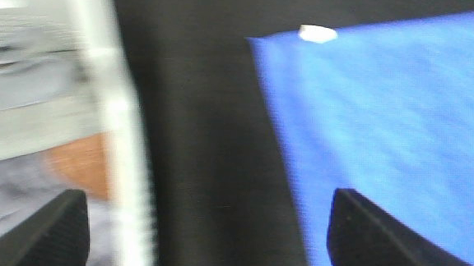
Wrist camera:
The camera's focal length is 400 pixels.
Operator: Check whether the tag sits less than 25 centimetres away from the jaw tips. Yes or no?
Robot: No
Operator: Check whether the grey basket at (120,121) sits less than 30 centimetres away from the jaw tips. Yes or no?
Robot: Yes
